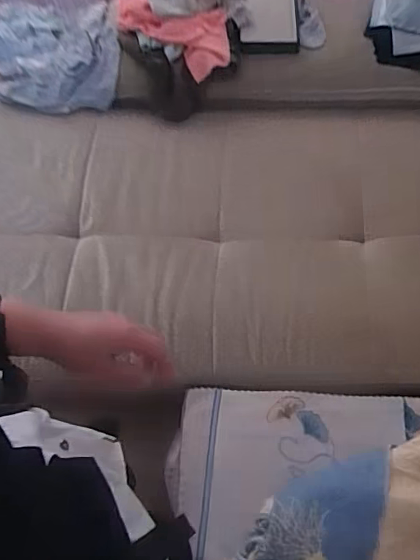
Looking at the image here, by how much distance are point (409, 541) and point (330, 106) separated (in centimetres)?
102.1

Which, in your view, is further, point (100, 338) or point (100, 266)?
point (100, 266)

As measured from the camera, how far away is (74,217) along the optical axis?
3.881 feet

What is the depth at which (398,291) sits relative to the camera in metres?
1.040

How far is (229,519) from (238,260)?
542 mm

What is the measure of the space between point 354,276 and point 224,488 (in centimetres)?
52.2

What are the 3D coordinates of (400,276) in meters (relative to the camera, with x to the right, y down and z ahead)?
(0.424, -0.007, 1.050)

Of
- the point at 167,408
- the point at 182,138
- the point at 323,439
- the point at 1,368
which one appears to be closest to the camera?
the point at 1,368

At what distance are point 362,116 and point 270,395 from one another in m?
0.771

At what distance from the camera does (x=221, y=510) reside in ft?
2.883

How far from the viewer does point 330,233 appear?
3.481ft

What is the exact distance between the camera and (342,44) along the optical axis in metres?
1.240

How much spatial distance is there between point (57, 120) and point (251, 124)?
493mm

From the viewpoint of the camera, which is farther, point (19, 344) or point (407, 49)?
point (407, 49)

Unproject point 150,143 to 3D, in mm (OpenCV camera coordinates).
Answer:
(-145, -339, 1265)

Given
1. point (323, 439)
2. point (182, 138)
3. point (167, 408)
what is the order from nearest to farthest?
1. point (323, 439)
2. point (167, 408)
3. point (182, 138)

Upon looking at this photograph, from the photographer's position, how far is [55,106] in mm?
1318

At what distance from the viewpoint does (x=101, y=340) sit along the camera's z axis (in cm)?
49.9

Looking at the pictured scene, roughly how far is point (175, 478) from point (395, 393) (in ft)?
1.546

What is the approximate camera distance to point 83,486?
40.8 centimetres

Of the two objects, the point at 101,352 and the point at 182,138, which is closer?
the point at 101,352

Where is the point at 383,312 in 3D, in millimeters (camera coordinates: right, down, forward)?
(381, 70, 1031)

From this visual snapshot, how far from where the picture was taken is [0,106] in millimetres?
1347
